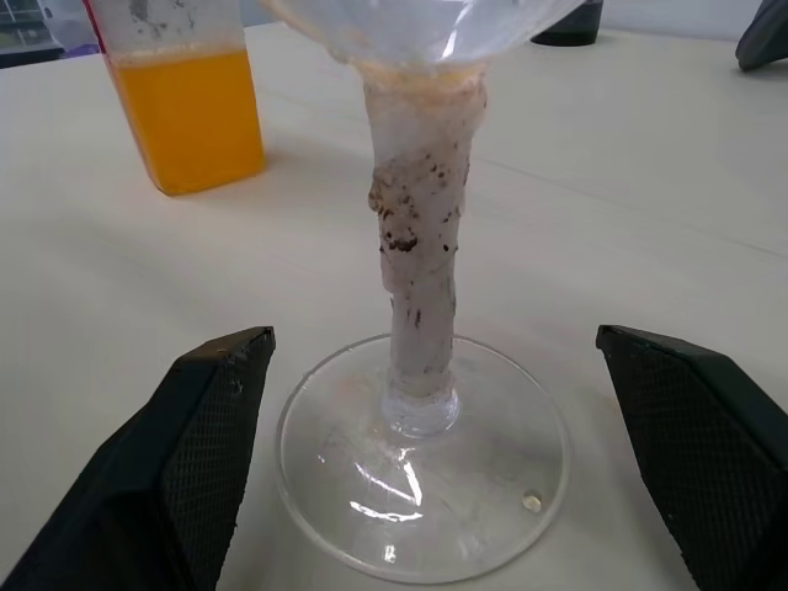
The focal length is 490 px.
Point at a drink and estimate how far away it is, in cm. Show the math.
Location: (190, 104)
Endpoints: (176, 50), (203, 189)
Apparent size = √((203 - 176)² + (189 - 50)²) = 142 px
Actual size ≈ 6.5 cm
Depth = focal length · actual size / apparent size = 490 · 6.5 / 142 = 22.4 cm
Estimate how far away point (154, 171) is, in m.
0.24
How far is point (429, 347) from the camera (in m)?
0.10
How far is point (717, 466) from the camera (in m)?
0.07
